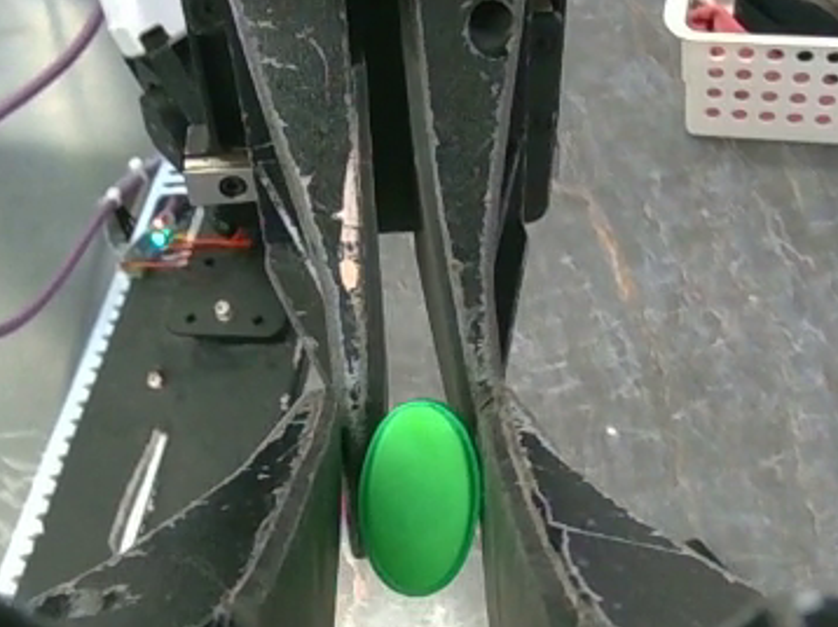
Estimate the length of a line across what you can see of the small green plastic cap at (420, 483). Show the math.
Real size ≈ 2.6 cm
Edge pixels: (420, 401), (420, 595)
Size in the image = 595 - 401 = 194 px
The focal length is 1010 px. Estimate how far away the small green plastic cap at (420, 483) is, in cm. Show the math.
Depth = focal length * real size / size in the image = 1010 * 2.6 / 194 = 13.5 cm
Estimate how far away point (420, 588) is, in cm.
13.6
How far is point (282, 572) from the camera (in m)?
0.08
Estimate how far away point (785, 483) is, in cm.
46.2
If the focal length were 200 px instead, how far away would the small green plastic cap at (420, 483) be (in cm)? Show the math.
Depth = focal length * real size / size in the image = 200 * 2.6 / 194 = 2.7 cm
